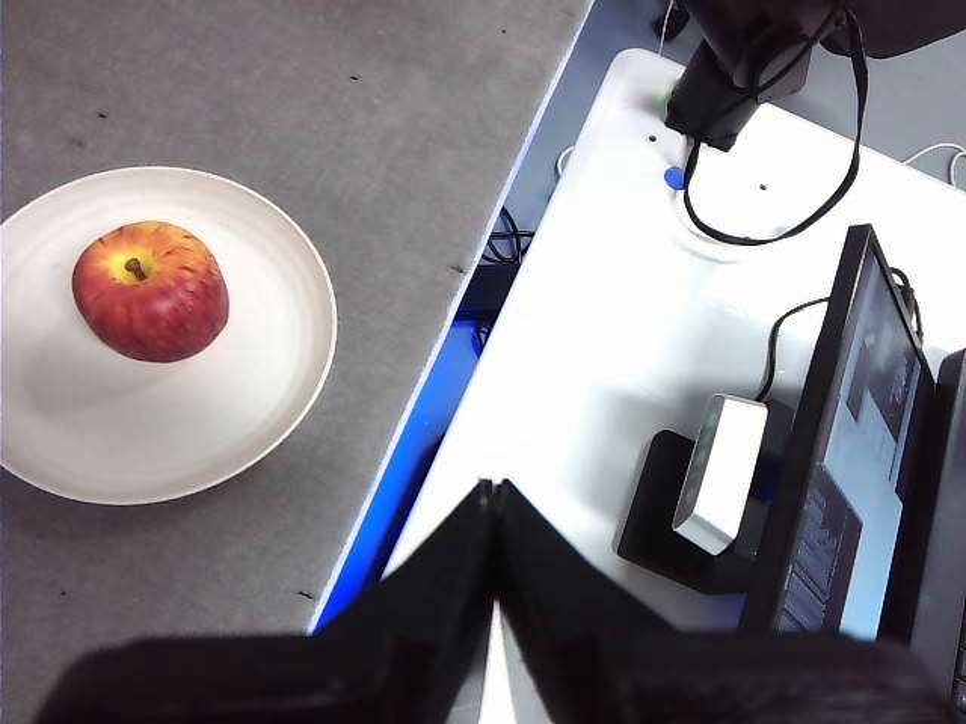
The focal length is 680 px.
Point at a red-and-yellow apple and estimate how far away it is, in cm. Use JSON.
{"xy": [148, 285], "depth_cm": 35.6}
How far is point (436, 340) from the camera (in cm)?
43.8
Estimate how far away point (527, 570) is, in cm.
9.3
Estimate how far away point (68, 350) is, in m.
0.389
